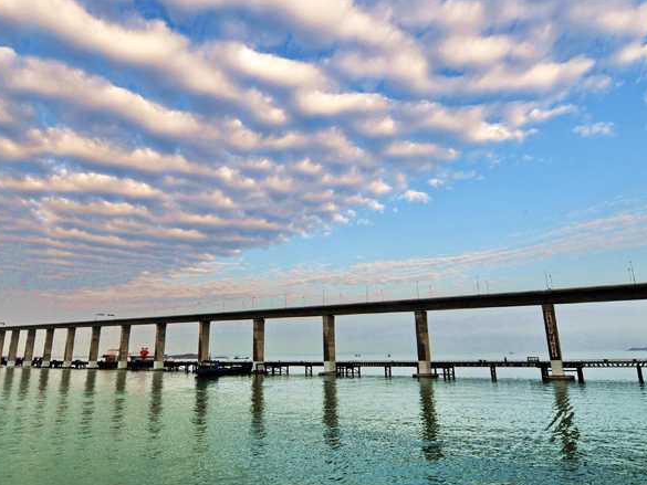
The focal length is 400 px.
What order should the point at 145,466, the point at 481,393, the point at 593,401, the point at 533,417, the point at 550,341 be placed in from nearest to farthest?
1. the point at 145,466
2. the point at 533,417
3. the point at 593,401
4. the point at 481,393
5. the point at 550,341

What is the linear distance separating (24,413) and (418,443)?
35444 mm

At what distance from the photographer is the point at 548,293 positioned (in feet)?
260

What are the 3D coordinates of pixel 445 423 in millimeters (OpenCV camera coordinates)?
(9240, 14174, 30690)

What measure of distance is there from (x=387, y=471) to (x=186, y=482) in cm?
880

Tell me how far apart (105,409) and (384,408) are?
2817 centimetres

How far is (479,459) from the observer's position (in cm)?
2000

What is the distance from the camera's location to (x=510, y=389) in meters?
62.6

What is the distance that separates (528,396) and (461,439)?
108ft

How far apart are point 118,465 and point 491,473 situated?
56.5 feet

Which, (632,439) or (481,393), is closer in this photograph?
(632,439)

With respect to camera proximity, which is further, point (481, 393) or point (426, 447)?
point (481, 393)

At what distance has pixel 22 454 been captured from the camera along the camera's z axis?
2035 centimetres

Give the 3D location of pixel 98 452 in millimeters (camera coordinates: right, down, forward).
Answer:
(-12307, 11624, 20874)

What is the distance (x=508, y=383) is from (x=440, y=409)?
4322 cm

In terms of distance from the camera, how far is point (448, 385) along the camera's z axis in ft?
241

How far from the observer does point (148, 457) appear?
19.9m

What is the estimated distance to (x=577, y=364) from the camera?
78.0 m

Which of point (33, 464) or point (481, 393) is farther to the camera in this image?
point (481, 393)

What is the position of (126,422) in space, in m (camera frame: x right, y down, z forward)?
(-15.92, 14.74, 30.99)

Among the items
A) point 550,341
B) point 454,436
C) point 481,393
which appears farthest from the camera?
point 550,341

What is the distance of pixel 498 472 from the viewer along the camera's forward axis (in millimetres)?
17676

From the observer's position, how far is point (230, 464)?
18821mm
